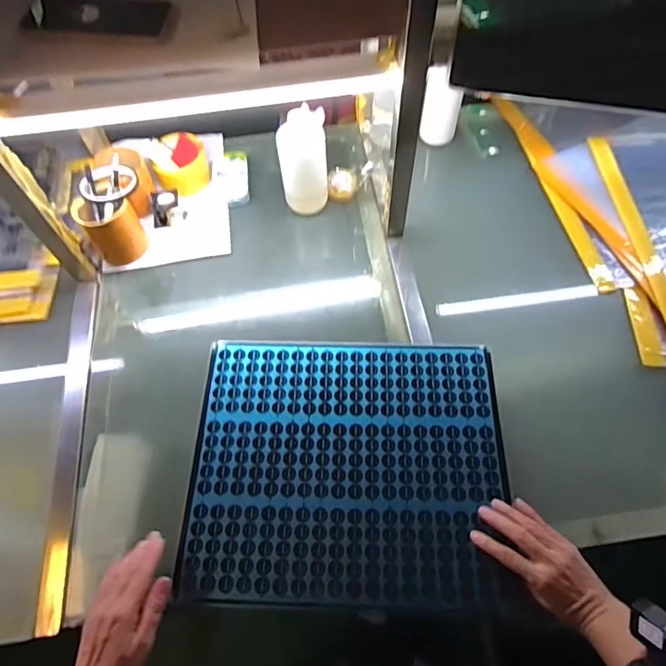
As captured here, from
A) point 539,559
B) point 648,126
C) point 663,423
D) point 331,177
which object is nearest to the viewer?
point 539,559

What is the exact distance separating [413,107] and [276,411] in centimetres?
43.2

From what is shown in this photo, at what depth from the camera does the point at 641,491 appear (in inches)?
26.90

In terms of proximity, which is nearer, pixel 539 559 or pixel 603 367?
pixel 539 559

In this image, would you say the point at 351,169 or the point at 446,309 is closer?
the point at 351,169

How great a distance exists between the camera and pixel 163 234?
0.83 metres

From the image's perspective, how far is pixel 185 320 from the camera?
0.74 meters

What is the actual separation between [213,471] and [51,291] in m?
0.42

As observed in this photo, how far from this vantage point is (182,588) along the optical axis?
573 mm

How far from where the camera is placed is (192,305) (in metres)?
0.76

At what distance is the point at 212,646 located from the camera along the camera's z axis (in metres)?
1.08

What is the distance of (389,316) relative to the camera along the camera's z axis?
29.01 inches

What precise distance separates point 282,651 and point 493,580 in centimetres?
37.3

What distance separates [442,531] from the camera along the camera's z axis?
0.58 m

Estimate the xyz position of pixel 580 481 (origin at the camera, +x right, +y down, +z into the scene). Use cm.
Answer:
(37.5, 22.4, 72.6)

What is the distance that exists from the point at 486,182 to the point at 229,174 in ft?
1.69

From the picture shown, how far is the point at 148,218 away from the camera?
822 mm

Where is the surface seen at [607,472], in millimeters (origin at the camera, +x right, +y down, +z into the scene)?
(407, 207, 712)

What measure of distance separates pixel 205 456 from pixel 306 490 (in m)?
0.14

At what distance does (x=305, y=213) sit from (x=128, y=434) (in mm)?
434

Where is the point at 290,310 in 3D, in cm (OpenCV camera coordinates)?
(-6.7, -3.5, 75.9)

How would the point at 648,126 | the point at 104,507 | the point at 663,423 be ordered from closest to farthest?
the point at 104,507
the point at 663,423
the point at 648,126

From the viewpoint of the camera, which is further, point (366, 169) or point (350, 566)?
point (366, 169)
